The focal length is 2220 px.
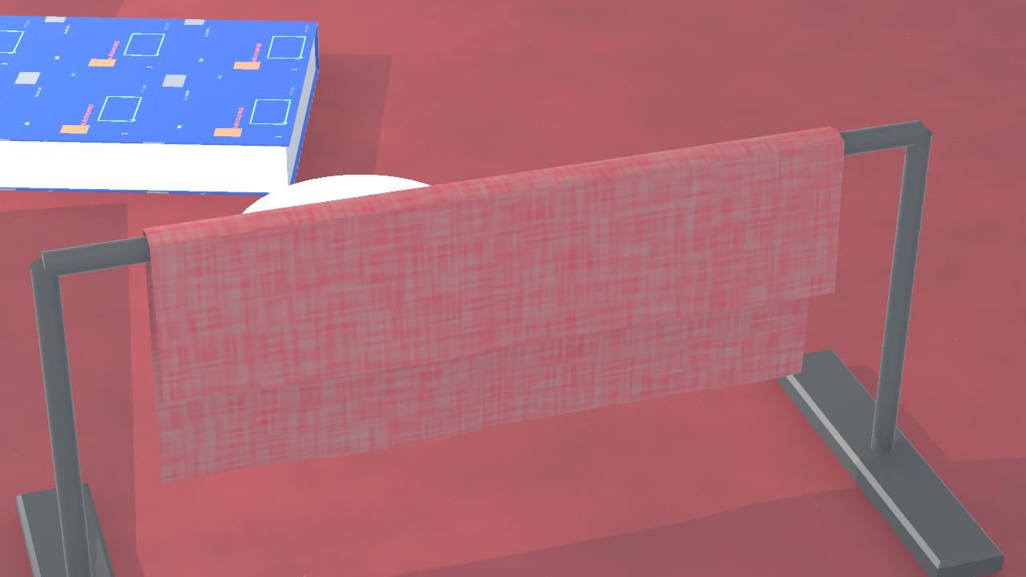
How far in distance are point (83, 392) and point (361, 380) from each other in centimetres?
19.9

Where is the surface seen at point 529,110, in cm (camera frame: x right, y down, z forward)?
(0.9, -10.0, 125.3)

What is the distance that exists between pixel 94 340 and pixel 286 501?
0.524 ft

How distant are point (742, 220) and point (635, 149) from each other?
359mm

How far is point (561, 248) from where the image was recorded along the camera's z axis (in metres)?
0.839

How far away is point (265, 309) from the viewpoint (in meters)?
0.811

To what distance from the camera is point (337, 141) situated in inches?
47.99

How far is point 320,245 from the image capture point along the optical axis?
0.805 metres

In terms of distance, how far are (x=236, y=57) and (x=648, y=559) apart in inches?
18.10

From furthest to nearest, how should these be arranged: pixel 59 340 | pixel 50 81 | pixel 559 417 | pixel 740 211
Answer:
1. pixel 50 81
2. pixel 559 417
3. pixel 740 211
4. pixel 59 340

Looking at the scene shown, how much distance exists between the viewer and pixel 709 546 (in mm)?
915

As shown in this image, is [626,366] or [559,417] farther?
[559,417]

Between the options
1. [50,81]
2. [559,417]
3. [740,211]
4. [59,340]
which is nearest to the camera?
[59,340]

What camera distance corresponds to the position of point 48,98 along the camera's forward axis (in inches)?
46.92

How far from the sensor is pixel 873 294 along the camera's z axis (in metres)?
1.088

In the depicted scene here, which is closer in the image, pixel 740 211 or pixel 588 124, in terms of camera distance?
pixel 740 211

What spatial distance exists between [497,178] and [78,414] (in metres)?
0.268

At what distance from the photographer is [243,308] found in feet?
2.649

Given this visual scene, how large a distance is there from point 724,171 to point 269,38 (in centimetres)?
47.8

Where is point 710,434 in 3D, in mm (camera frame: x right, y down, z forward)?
(88, 65, 984)

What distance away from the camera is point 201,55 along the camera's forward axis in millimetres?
1240

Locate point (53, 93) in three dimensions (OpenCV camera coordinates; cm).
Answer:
(-24.8, -10.5, 119.8)

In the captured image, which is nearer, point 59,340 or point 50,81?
point 59,340
